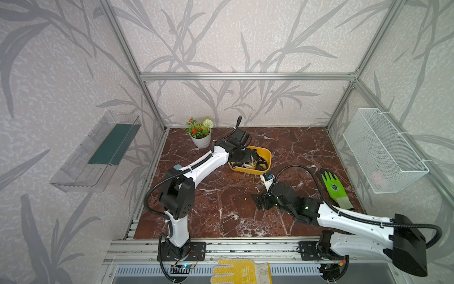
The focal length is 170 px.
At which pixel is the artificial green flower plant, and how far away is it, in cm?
(197, 130), 100.5 cm
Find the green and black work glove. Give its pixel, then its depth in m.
(334, 186), 0.923 m
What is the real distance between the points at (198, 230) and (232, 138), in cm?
46.3
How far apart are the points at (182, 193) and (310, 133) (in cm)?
99.9
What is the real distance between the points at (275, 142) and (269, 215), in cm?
47.9
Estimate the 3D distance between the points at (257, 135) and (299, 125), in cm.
32.8
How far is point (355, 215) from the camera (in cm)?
49.1
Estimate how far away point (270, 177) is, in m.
0.683
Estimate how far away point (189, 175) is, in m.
0.505
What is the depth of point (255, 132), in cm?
120.4
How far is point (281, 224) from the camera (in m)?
0.827
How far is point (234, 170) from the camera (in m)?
1.003
